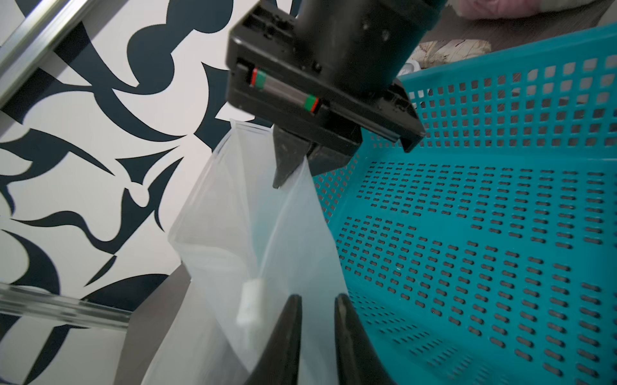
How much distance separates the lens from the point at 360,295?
247mm

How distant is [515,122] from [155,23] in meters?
0.545

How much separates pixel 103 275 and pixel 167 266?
129 mm

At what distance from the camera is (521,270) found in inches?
7.37

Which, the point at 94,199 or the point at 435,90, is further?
the point at 94,199

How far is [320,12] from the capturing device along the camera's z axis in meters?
0.090

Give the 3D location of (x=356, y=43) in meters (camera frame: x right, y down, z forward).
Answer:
(0.017, -0.053, 0.086)

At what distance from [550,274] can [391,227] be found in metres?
0.138

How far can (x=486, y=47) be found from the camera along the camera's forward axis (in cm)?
32.3

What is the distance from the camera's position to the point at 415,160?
307 mm

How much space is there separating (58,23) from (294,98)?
0.464m

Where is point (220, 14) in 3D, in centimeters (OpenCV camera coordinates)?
(-17.7, -29.9, 40.3)

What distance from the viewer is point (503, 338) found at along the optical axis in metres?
0.172

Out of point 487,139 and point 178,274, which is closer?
point 487,139

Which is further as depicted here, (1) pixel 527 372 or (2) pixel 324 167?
(1) pixel 527 372

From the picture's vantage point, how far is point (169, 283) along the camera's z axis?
0.521 metres

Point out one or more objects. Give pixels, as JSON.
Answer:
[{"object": "white slider", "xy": [248, 304]}]

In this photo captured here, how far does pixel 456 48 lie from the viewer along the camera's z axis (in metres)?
0.340
